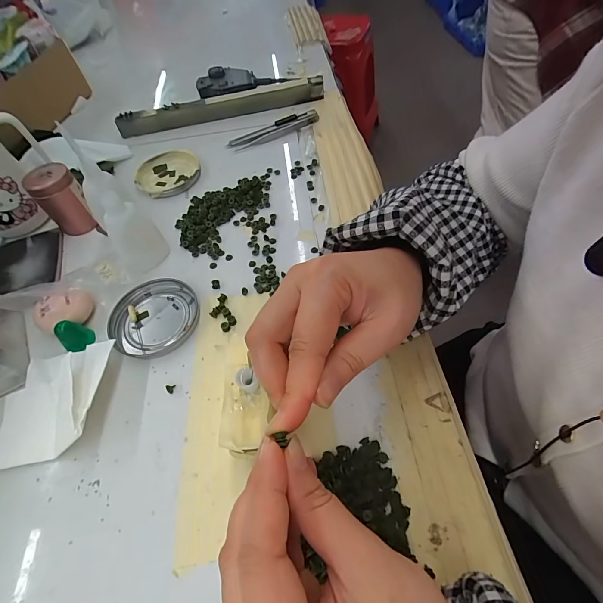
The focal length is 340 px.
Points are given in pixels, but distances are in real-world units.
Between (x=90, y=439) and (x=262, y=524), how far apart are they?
0.20 meters

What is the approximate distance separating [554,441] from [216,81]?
58.3 cm

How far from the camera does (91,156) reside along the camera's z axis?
447 millimetres

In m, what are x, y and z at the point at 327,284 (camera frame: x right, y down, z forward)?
(0.013, -0.008, 0.171)

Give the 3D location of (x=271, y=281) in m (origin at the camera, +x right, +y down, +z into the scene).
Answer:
(-0.028, -0.019, 0.323)

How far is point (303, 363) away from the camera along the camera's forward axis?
0.527 ft

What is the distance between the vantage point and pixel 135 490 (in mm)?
237

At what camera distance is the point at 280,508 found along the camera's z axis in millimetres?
132

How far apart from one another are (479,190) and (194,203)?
300mm

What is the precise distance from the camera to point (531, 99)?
2.550ft

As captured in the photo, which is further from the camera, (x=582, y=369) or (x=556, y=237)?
(x=556, y=237)

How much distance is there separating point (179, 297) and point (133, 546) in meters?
0.19

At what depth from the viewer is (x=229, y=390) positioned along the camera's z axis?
0.784 ft

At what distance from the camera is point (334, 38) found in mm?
1391

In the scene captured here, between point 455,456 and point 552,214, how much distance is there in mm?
175

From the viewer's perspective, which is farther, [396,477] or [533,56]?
[533,56]

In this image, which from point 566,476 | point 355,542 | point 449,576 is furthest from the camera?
point 566,476

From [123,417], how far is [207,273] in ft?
0.48

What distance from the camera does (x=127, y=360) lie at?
0.29 metres

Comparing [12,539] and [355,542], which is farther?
[12,539]

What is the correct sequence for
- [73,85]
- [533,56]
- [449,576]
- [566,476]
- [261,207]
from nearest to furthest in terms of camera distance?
[449,576]
[566,476]
[261,207]
[73,85]
[533,56]

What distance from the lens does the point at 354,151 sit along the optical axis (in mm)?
421

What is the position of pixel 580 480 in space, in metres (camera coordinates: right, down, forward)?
(0.166, 0.106, 0.204)
